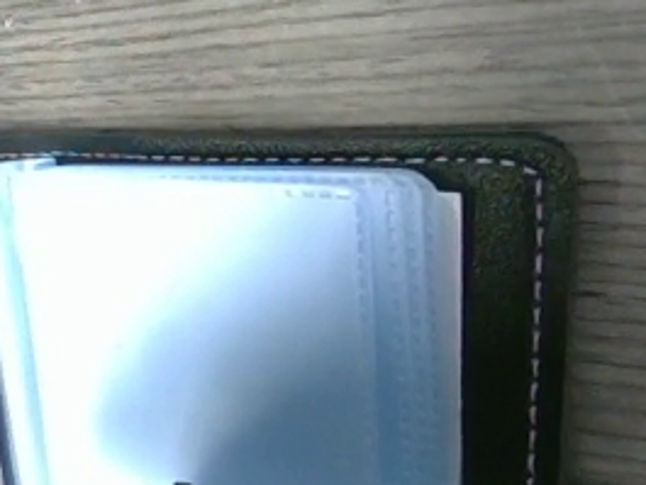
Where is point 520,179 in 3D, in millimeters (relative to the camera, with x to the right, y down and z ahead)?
(20, -6, 121)

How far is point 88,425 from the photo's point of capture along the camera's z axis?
0.508ft

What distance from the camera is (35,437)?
160 millimetres

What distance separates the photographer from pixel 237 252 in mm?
135

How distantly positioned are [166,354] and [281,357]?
1.8 cm

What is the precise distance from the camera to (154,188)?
0.139 meters

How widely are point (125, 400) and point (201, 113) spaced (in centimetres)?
4.2

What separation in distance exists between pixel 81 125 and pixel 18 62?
1.5 cm

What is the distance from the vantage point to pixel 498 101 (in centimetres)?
12.5

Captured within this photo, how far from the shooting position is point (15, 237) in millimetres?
152

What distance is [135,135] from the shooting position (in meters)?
0.151

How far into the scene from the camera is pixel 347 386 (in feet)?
0.433

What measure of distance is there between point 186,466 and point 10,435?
0.033m

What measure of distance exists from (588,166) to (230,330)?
47 mm

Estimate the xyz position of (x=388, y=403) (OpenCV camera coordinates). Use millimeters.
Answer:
(7, 19, 130)

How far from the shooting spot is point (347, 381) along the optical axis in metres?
0.132

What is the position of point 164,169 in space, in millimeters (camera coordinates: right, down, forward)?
(-21, -10, 140)
